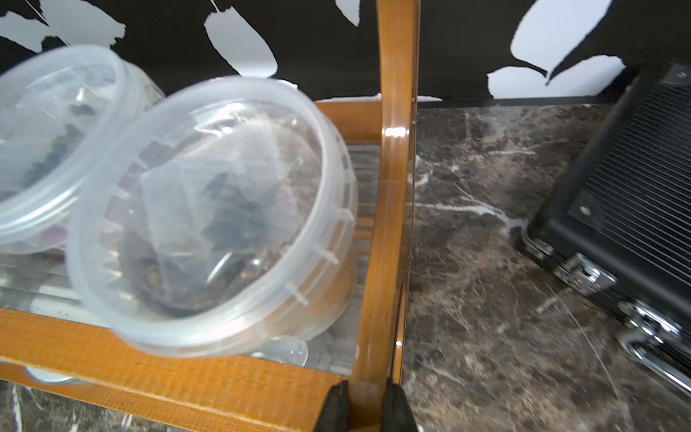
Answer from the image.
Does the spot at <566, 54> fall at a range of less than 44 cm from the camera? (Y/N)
Y
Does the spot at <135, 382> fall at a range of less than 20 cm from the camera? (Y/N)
Y
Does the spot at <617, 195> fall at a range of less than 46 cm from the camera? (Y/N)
Y
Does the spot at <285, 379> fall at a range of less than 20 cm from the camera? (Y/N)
Y
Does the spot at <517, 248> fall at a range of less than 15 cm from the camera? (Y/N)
N
